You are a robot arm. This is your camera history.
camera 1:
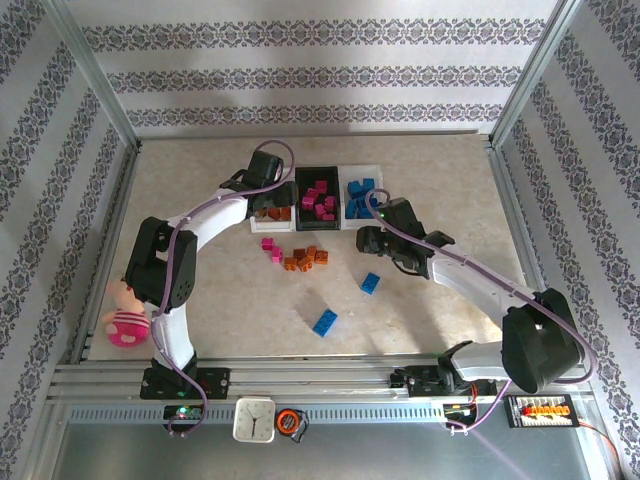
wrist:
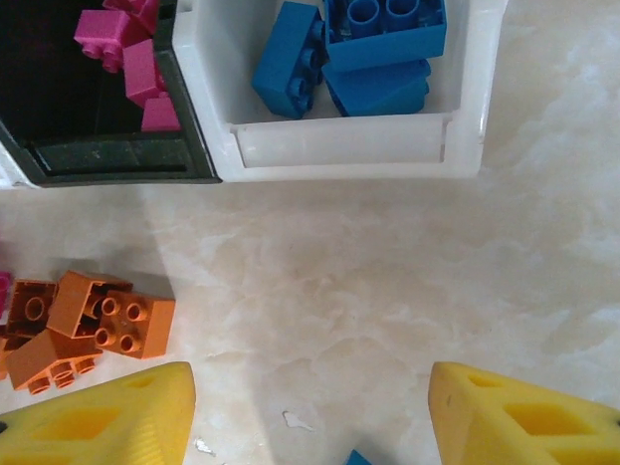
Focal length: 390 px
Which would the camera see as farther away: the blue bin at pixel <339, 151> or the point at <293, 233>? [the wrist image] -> The point at <293, 233>
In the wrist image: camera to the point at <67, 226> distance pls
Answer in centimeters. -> Roughly 25.2 centimeters
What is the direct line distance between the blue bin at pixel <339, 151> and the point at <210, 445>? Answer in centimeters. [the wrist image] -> Roughly 16.3 centimeters
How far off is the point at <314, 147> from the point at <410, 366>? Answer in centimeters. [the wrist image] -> Roughly 11.1 centimeters
